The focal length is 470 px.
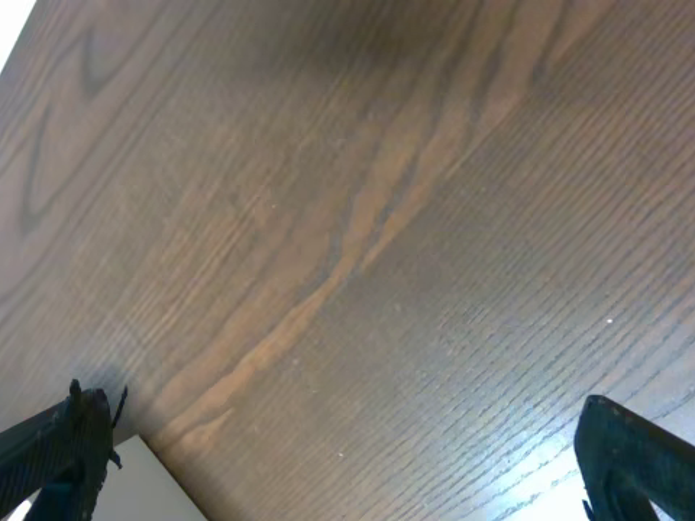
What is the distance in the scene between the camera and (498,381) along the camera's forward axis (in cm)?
26.8

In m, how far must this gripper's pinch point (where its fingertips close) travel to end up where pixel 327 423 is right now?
0.227

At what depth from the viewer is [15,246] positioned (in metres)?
0.408

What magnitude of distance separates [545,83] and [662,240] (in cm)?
10.0

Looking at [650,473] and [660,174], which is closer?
[650,473]

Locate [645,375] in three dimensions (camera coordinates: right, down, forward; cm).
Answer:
(15.3, 5.9, 24.1)

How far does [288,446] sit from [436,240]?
17.4cm

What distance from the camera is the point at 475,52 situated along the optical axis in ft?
0.847

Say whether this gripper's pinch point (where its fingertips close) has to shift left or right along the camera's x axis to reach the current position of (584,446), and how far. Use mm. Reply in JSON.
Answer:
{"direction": "right", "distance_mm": 49}

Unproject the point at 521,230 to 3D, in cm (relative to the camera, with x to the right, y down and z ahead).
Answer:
(9.5, -1.6, 25.7)

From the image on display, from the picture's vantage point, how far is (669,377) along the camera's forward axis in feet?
0.776

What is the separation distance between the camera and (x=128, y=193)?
1.170ft

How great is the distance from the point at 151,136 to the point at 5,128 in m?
0.165

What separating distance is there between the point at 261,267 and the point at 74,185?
184mm

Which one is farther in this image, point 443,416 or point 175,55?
point 175,55

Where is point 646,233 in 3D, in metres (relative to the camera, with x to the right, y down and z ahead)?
(0.150, -0.013, 0.236)

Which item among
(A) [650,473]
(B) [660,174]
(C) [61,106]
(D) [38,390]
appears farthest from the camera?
(D) [38,390]

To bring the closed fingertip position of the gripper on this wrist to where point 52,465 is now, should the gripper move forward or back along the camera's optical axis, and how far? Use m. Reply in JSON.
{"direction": "back", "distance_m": 0.018}

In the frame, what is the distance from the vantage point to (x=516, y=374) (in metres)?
0.264

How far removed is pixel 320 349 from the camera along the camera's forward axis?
0.307 metres

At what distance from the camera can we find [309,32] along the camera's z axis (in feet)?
0.960

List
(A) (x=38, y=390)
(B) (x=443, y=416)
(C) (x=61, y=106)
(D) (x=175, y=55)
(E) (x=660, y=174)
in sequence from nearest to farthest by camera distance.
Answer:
(E) (x=660, y=174), (B) (x=443, y=416), (D) (x=175, y=55), (C) (x=61, y=106), (A) (x=38, y=390)

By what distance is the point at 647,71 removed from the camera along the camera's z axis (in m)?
0.230

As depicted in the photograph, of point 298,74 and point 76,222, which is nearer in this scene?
point 298,74

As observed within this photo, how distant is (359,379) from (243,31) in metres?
0.241

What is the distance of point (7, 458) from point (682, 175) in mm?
276

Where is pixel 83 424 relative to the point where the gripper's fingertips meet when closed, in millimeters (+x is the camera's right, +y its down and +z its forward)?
(-48, -4, -10)
